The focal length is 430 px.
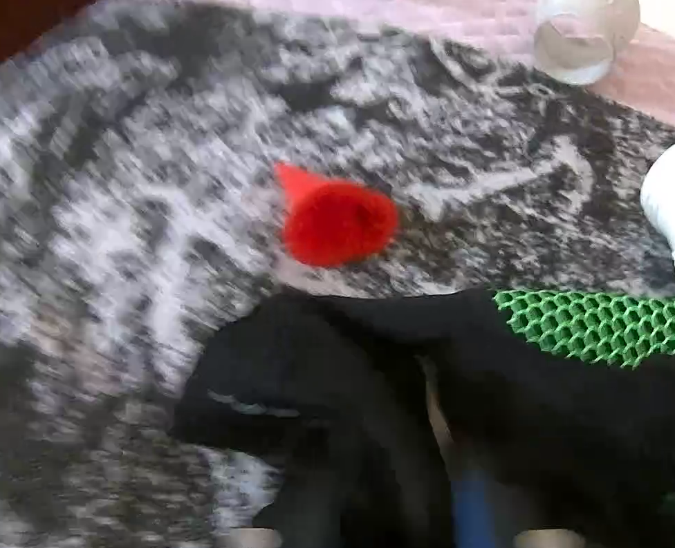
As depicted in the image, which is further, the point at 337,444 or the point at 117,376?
the point at 117,376

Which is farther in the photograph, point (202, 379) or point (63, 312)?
point (63, 312)

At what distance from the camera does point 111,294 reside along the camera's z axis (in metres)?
0.146

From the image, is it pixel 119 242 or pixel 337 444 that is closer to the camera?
pixel 337 444

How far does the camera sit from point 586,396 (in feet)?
0.286

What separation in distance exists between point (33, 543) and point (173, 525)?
49 millimetres

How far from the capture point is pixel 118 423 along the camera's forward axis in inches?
4.78

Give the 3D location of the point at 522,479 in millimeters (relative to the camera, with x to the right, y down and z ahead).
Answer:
(37, 42, 83)

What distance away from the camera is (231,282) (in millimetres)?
149

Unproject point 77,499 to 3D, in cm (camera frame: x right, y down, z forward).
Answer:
(-7.7, 6.2, 10.7)

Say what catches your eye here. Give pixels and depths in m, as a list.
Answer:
- black glove (580, 393): 0.088 m

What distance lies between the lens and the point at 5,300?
0.148 meters

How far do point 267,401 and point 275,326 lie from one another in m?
0.019

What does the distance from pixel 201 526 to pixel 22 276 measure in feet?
0.394

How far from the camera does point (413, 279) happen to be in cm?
14.5

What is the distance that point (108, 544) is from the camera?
100 millimetres

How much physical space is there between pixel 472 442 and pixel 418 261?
6.8cm

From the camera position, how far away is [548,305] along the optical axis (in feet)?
0.317
